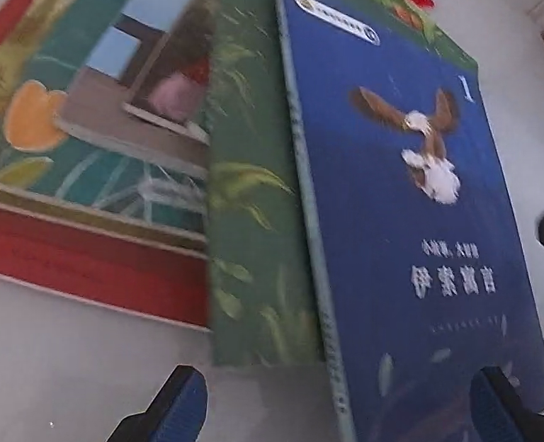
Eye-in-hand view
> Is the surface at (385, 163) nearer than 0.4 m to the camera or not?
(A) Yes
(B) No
A
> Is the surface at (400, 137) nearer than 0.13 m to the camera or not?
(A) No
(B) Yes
A
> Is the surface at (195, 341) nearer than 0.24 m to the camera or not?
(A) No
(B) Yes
B
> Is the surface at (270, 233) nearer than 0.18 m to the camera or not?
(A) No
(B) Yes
B
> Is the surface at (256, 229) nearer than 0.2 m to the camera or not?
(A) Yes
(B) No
A
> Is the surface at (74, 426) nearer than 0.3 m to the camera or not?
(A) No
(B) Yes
B
